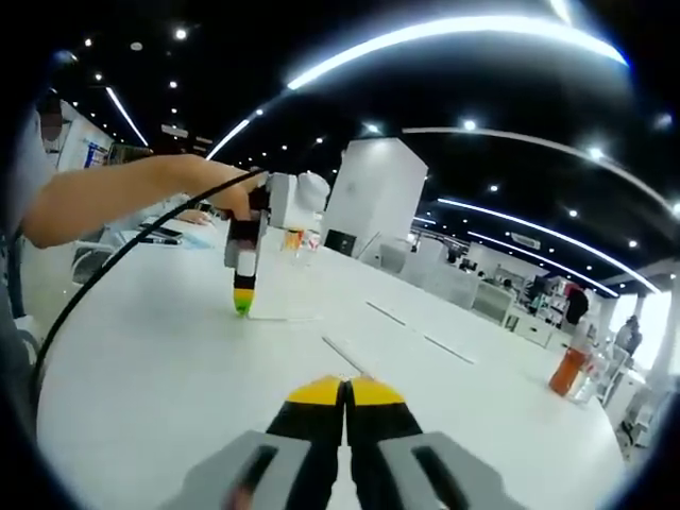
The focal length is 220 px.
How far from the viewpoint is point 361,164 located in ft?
9.904

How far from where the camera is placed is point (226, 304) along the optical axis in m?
0.295

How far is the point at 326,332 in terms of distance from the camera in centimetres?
32.3

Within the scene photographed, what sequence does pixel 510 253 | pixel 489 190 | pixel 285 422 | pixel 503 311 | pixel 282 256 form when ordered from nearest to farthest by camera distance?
1. pixel 285 422
2. pixel 282 256
3. pixel 503 311
4. pixel 489 190
5. pixel 510 253

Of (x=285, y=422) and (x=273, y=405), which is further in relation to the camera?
(x=273, y=405)

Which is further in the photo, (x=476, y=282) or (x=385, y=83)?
(x=385, y=83)

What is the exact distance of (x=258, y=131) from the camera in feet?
13.216

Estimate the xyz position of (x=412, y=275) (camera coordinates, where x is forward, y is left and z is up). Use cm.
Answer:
(142.5, -46.4, -4.7)

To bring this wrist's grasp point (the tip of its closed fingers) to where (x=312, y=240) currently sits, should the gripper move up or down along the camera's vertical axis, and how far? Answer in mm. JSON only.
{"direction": "up", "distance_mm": 147}

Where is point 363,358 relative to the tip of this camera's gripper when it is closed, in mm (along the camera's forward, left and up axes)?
(151, -17, -64)

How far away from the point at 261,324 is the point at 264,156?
5533 millimetres

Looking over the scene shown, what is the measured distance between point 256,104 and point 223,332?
4.267 metres

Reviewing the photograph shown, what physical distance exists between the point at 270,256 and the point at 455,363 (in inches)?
23.44

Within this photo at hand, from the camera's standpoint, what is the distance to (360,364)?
0.261 m

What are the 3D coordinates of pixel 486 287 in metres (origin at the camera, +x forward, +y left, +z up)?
(1.750, -1.320, -0.173)

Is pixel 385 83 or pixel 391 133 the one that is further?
pixel 391 133

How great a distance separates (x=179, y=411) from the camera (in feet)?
0.343

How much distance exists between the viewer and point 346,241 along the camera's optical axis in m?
2.981

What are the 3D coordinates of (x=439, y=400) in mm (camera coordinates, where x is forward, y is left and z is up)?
(222, -119, -161)

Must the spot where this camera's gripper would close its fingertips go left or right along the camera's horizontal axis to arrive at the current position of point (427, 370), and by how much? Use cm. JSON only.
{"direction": "right", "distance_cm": 11.5}

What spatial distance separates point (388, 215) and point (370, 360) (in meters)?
2.938

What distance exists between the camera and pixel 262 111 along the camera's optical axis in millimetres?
3114

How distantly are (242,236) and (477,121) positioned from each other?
10.267 feet

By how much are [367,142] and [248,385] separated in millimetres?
3489

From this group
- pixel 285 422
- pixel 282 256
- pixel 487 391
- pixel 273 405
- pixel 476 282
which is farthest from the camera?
pixel 476 282

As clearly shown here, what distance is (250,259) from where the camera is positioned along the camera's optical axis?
0.240m

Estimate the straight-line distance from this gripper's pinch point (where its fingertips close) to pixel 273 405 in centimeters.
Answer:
9.5
